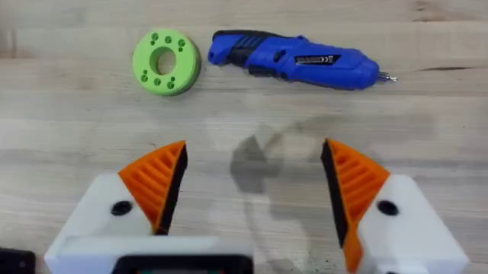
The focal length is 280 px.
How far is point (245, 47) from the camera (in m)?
0.331
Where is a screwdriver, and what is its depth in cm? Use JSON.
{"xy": [292, 59], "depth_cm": 32.0}
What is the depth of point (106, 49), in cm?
39.8
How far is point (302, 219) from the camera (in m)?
0.357
